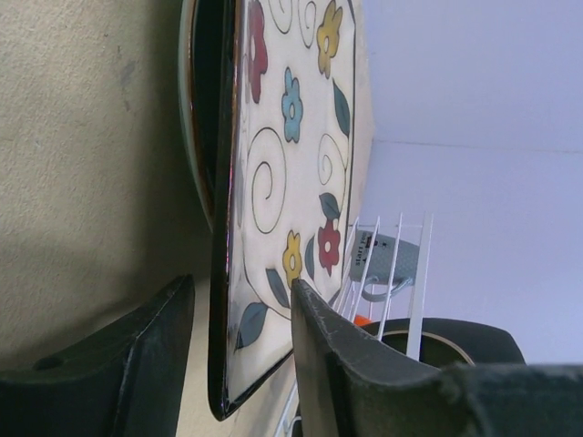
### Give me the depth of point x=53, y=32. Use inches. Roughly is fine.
4 in

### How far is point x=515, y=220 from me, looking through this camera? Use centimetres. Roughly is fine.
75 cm

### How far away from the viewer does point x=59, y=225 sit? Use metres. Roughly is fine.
0.11 m

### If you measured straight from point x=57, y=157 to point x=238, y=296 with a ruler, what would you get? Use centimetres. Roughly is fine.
7 cm

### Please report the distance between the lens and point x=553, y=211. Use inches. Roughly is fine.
29 in

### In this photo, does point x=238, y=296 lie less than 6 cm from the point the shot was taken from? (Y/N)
N

